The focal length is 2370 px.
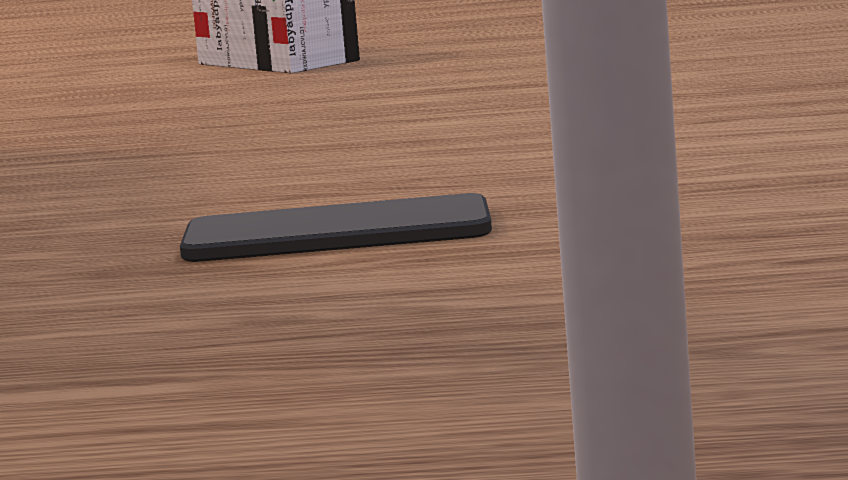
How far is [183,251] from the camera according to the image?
1.094 m

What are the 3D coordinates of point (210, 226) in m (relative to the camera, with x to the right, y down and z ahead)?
(-0.102, -0.006, 1.129)

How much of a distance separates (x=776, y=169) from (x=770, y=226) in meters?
0.133

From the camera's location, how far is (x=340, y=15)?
1.704 metres

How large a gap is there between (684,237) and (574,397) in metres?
0.518

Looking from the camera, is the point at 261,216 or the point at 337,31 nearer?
the point at 261,216

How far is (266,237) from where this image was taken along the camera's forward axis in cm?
109.3

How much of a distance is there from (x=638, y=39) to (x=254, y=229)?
0.606 metres

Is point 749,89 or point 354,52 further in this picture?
point 354,52

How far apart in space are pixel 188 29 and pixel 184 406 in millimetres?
1178

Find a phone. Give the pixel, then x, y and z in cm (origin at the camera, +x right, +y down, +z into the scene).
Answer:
[336,227], at (-4.1, -0.6, 110.2)

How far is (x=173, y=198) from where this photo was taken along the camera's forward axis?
125.3 centimetres

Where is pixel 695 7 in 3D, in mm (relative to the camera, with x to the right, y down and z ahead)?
(213, -183, 1861)

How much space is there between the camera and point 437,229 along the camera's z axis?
109.1 centimetres

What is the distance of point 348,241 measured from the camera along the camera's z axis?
1091 millimetres

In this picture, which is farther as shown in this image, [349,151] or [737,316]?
[349,151]

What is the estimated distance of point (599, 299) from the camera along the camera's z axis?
1.753 ft

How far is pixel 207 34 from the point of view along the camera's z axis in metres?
1.756
